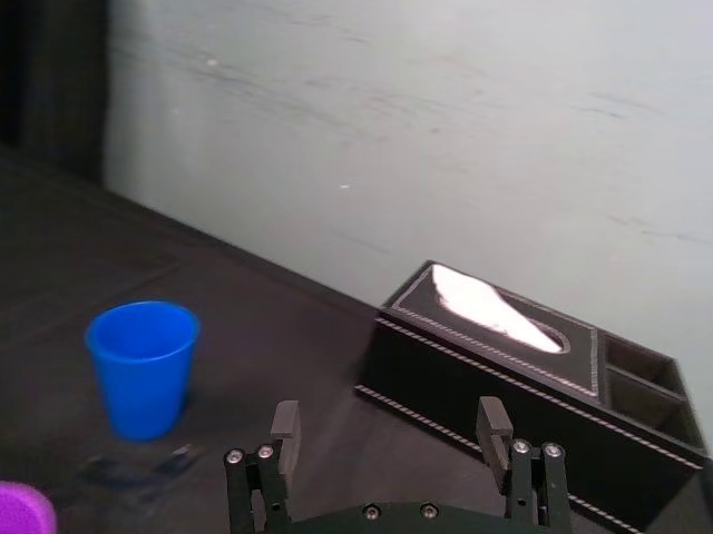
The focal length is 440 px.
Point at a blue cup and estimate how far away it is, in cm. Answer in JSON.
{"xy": [143, 365], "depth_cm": 26.3}
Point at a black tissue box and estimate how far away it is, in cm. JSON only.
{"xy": [524, 394], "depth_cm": 31.7}
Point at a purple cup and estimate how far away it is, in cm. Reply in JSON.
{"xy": [22, 513], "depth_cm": 18.6}
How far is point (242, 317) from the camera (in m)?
0.453
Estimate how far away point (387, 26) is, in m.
0.656
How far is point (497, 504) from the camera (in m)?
0.324
